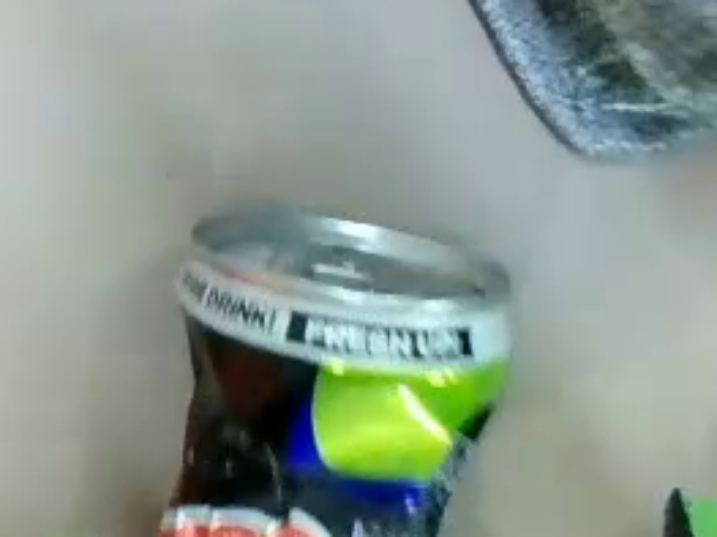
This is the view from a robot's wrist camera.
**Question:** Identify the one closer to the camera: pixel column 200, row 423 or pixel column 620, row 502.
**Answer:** pixel column 200, row 423

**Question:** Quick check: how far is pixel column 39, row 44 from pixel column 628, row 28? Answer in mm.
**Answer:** 105 millimeters

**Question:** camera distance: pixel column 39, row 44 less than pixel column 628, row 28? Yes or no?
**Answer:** no

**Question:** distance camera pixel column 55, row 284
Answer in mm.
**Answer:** 185 millimeters

